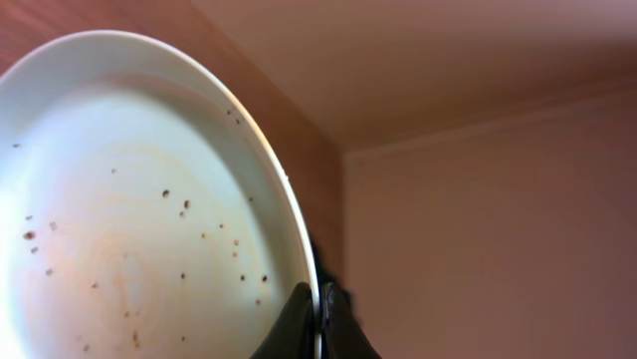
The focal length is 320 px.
The real-world distance between the point at <452, 150> and the point at <472, 117> is approximately 8.7 cm.
The estimated depth of the point at <305, 133> from the camera is 71.8 cm.
Measured from the camera, the point at <343, 326> is 6.6 cm away.
Of the point at <472, 117> and the point at <535, 338>, the more remote from the camera is the point at <472, 117>.
